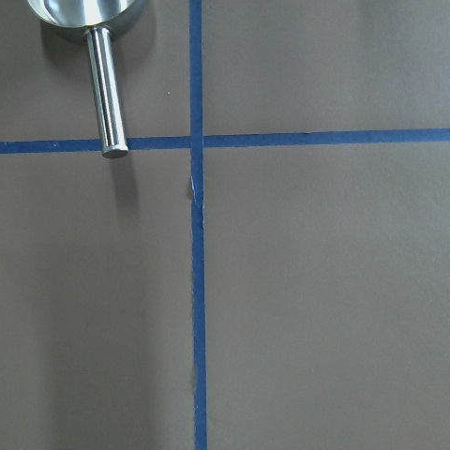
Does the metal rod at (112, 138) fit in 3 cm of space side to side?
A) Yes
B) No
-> A
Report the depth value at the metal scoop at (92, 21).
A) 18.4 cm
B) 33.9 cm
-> B
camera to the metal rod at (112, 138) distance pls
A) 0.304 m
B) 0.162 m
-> A
